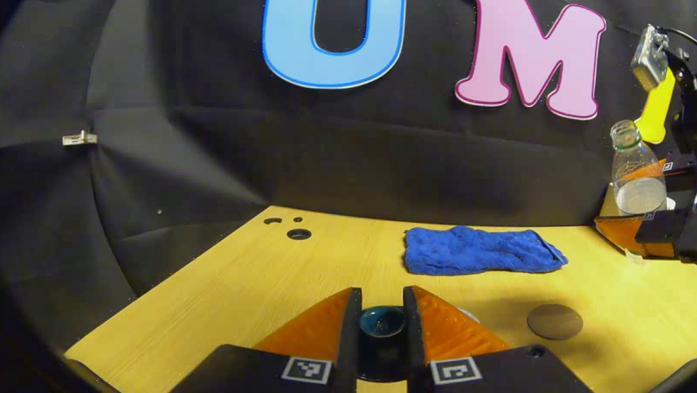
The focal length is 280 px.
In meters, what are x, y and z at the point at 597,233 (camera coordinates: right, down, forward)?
(0.707, 0.156, 0.563)

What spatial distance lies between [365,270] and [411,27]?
0.534m

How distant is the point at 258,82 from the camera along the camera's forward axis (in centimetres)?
53.6

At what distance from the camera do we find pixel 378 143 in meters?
0.587

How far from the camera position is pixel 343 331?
10.2 centimetres

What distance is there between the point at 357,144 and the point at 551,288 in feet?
1.718

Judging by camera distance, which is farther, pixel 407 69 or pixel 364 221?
pixel 364 221

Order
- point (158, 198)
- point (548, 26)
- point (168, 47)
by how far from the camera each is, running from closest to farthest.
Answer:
point (548, 26), point (168, 47), point (158, 198)

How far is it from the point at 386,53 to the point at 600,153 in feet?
1.987

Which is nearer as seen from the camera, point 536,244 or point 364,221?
point 536,244

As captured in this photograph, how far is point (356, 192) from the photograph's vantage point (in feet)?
2.234

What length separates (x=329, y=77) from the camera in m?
0.505

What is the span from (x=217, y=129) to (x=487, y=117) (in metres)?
0.623

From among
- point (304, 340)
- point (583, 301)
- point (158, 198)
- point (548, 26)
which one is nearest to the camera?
point (304, 340)

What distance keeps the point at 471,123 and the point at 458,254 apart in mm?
305

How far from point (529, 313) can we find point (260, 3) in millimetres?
823

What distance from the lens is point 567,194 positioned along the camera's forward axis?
1.877 ft

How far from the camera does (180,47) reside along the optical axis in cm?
49.6

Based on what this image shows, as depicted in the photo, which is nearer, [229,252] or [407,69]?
[407,69]

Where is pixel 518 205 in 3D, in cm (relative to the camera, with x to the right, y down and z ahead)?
(42.7, 3.6, 61.6)

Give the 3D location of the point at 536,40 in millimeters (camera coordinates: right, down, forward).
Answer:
(375, -350, 381)

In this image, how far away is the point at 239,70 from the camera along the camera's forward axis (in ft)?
1.713

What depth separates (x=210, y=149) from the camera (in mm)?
651
